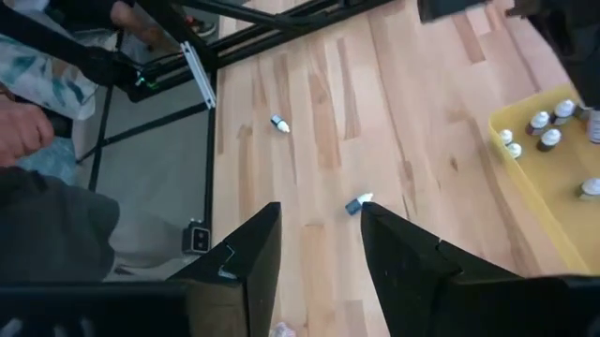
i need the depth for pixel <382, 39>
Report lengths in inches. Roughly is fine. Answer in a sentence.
In camera coordinates, pixel <382, 39> has a depth of 23 inches.
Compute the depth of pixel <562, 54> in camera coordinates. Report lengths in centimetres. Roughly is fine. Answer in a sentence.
The distance from the camera to pixel <562, 54> is 17 centimetres.
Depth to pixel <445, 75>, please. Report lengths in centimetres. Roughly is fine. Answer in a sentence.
Looking through the camera, pixel <445, 75> is about 52 centimetres away.
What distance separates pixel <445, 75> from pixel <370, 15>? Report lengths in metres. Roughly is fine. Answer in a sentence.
From pixel <445, 75> to pixel <370, 15> it is 0.22 metres.
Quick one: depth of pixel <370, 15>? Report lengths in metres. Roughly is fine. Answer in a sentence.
Relative to the camera, pixel <370, 15> sits at a depth of 0.63 metres.
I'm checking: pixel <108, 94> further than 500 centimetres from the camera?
No
